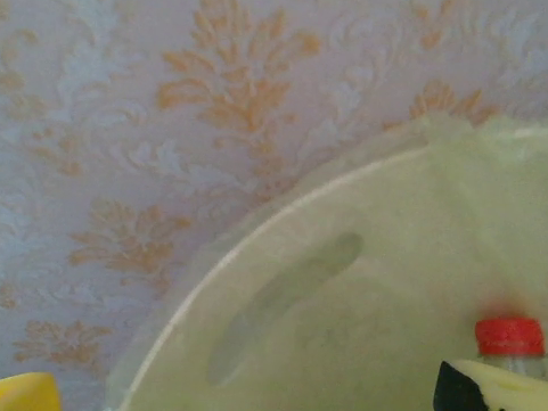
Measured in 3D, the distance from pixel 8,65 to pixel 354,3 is 11.2 cm.
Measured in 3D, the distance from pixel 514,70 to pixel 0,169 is 20.2 cm.
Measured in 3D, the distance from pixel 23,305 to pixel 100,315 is 3.9 cm.
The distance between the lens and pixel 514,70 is 18.7 cm.
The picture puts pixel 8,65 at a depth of 13.4 cm.
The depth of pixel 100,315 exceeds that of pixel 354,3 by 8.3 cm.
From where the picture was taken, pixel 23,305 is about 21.3 cm away.
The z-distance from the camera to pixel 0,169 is 15.8 cm.
